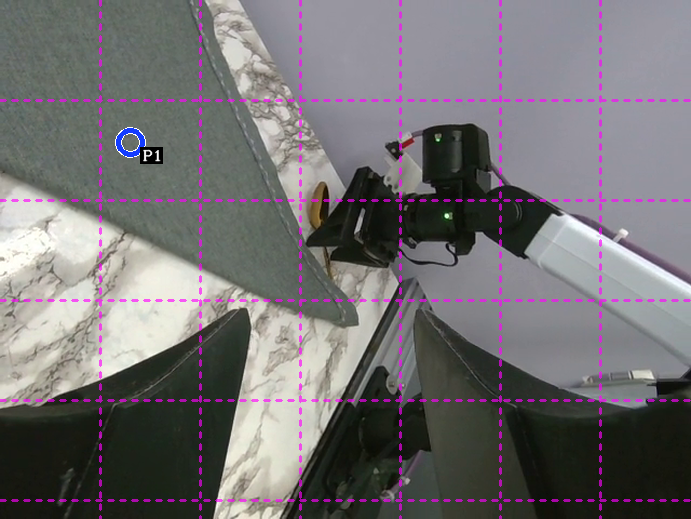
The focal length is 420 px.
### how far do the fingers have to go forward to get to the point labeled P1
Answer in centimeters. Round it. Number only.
26

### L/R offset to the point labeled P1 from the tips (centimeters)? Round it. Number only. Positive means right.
-20

